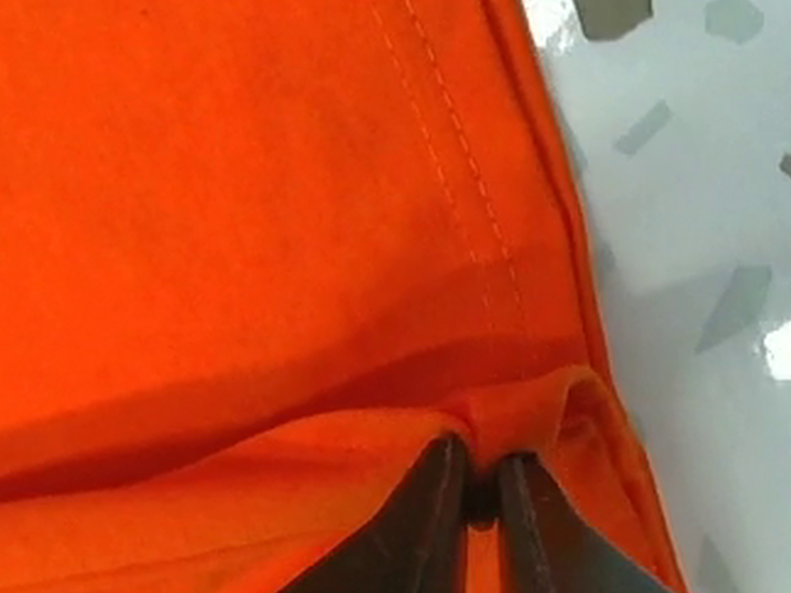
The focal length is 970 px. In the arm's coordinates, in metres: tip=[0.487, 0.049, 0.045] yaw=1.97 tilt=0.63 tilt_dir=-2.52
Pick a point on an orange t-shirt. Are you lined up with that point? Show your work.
Orange t-shirt: at (104, 111)
Spot straight below the gripper: (480, 461)
Gap right in the image: about -0.071 m
Gap up in the image: about 0.052 m
Image right, in the arm's axes = (cos(yaw), sin(yaw)) = (cos(1.97), sin(1.97)) = (-0.389, 0.921)
Image up, in the arm's axes = (-sin(yaw), cos(yaw)) = (-0.921, -0.389)
Move = gap right * image right + gap up * image up = -0.071 * (-0.389, 0.921) + 0.052 * (-0.921, -0.389) = (-0.020, -0.086) m
Target = tip + move = (0.487, 0.049) + (-0.020, -0.086) = (0.467, -0.037) m
Distance to move = sqrt((-0.020)^2 + (-0.086)^2) = 0.088 m
Lined up (within 0.02 m)? 0.088 >= 0.02, so no
